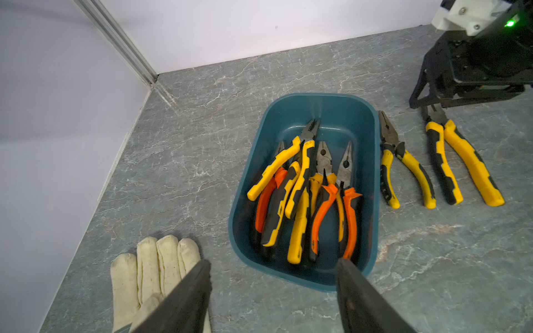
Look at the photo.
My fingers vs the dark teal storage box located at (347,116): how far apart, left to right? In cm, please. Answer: My estimate is 12.7 cm right.
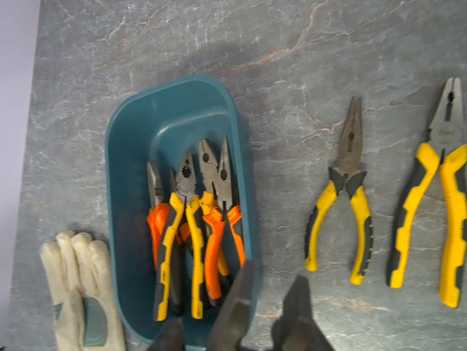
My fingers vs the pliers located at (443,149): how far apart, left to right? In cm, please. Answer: My estimate is 17.0 cm right.
